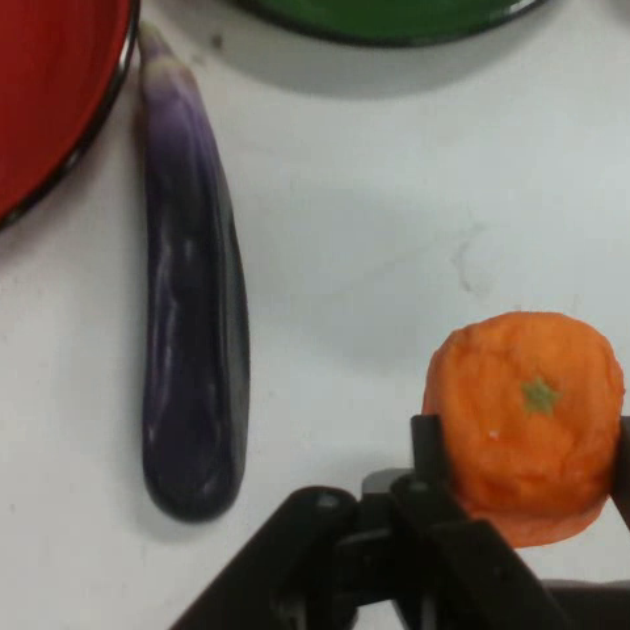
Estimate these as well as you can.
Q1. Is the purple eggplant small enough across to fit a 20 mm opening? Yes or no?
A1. No

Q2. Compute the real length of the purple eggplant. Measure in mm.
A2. Roughly 177 mm

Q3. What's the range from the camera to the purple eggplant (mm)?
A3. Roughly 296 mm

